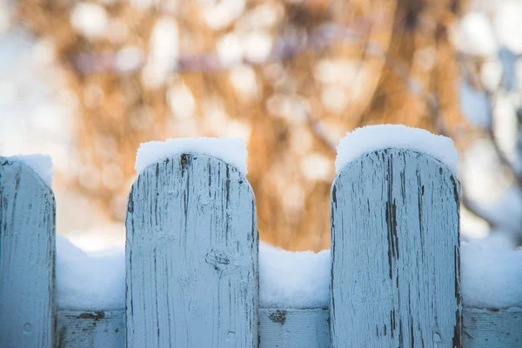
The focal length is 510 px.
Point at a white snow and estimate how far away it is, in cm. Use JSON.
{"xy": [395, 141], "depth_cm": 37.6}
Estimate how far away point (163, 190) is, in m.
0.377
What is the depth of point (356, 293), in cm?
37.4
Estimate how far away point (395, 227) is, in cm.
37.6
